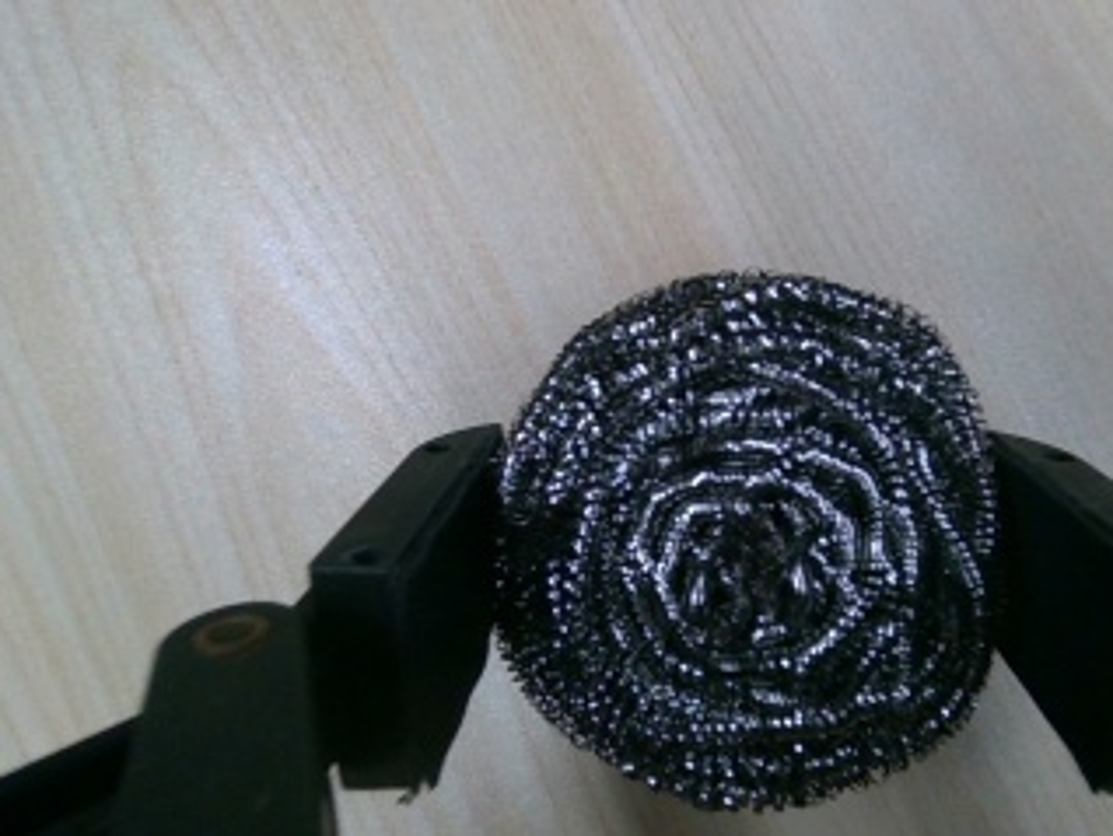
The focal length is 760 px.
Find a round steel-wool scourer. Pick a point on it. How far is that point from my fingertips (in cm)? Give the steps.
Where the fingertips would meet: at (720, 463), depth ≈ 11.2 cm
Round steel-wool scourer: at (747, 575), depth ≈ 7.1 cm
Forward = object depth - fingertip depth = 7.1 - 11.2 = -4.1 cm
Right of the fingertips ≈ -0.1 cm
Down from the fingertips ≈ 0.8 cm
Distance = √(forward² + right² + down²) = √((-4.1)² + (-0.1)² + 0.8²) = 4.2 cm
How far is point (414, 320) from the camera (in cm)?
11.8
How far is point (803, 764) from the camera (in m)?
0.075
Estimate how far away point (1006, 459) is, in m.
0.082
